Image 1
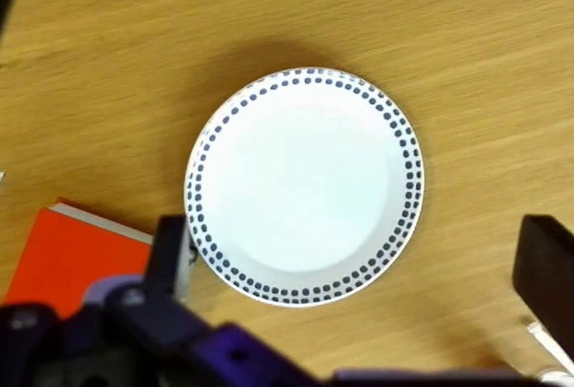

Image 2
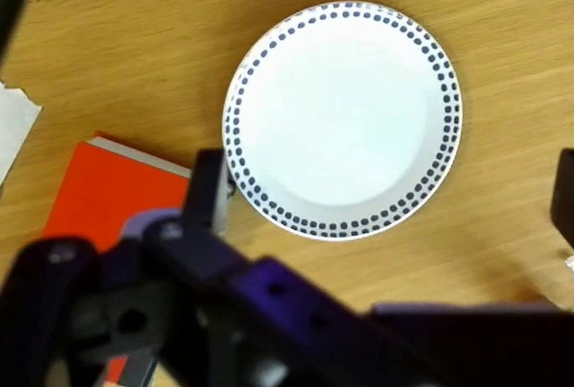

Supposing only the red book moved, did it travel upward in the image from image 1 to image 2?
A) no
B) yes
B
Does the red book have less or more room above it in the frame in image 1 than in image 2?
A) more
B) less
A
